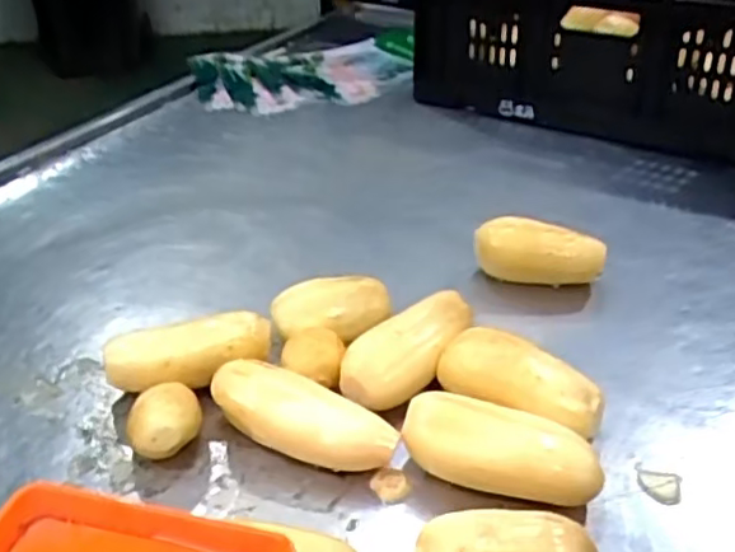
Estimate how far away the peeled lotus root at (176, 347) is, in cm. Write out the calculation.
Edge pixels: (104, 371), (271, 336)
True size ≈ 16.3 cm
Size in the image = √((271 − 104)² + (371 − 336)²) = 171 px
Focal length ≈ 780 px
Depth = focal length × true size / size in the image = 780 × 16.3 / 171 = 74.4 cm
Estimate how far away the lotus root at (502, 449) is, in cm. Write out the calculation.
Edge pixels: (401, 425), (604, 480)
True size ≈ 17.5 cm
Size in the image = √((604 − 401)² + (480 − 425)²) = 210 px
Depth = focal length × true size / size in the image = 780 × 17.5 / 210 = 65.0 cm
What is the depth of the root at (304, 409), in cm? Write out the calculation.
Edge pixels: (212, 380), (389, 458)
True size ≈ 17.0 cm
Size in the image = √((389 − 212)² + (458 − 380)²) = 193 px
Depth = focal length × true size / size in the image = 780 × 17.0 / 193 = 68.7 cm
